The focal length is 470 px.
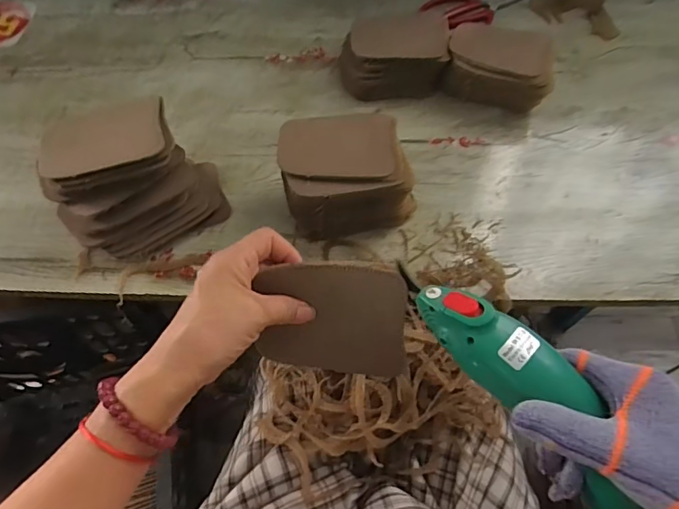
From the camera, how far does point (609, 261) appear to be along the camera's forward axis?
0.513 m

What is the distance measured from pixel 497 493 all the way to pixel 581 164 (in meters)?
0.396

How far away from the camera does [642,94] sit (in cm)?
65.1

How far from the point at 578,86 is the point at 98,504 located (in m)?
0.708

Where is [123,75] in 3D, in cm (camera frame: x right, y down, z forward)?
(-30.5, -25.3, 66.4)

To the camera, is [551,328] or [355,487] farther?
[551,328]

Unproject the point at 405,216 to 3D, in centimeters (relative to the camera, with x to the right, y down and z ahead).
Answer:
(7.2, -4.2, 51.9)

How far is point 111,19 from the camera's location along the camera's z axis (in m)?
0.728

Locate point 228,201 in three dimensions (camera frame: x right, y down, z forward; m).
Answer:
(-0.129, -0.061, 0.545)

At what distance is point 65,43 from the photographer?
27.47 inches

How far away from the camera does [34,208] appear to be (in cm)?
54.4

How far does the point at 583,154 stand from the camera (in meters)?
0.595

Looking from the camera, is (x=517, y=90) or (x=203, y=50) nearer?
(x=517, y=90)

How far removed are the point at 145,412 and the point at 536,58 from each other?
59.7cm

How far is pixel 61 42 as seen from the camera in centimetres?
69.8

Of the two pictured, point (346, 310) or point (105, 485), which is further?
point (346, 310)

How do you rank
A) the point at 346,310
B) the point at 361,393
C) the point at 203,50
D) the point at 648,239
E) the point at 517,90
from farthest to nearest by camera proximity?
the point at 203,50 → the point at 517,90 → the point at 648,239 → the point at 361,393 → the point at 346,310

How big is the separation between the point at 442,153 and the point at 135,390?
455mm

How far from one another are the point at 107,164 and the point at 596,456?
1.425ft

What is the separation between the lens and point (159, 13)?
0.730 metres

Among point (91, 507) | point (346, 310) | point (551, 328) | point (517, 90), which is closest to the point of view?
point (91, 507)

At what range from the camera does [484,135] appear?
610mm

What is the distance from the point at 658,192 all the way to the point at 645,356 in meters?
0.572
